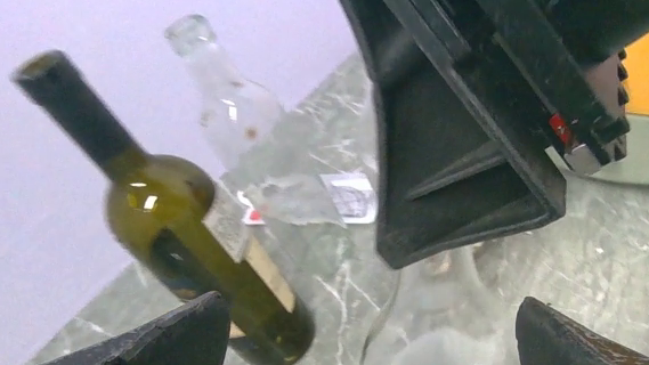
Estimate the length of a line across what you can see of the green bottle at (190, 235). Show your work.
Physical size ≈ 29.1 cm
Edges: (20, 65), (306, 351)
Size in pixels = √((306 − 20)² + (351 − 65)²) = 404 px
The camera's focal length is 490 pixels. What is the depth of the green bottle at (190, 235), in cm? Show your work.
Distance from the camera = focal length × physical size / size in pixels = 490 × 29.1 / 404 = 35.3 cm
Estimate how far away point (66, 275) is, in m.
0.563
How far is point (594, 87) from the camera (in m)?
0.120
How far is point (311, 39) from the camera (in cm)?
73.6
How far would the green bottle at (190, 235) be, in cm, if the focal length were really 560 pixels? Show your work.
Distance from the camera = focal length × physical size / size in pixels = 560 × 29.1 / 404 = 40.3 cm
